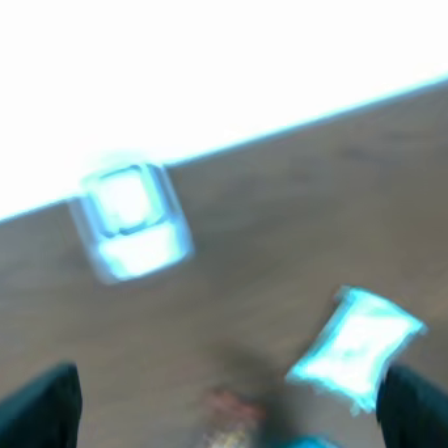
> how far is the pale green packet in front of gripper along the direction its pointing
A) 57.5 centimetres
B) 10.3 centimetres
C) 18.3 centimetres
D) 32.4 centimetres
D
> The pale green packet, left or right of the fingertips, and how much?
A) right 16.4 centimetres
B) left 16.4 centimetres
A
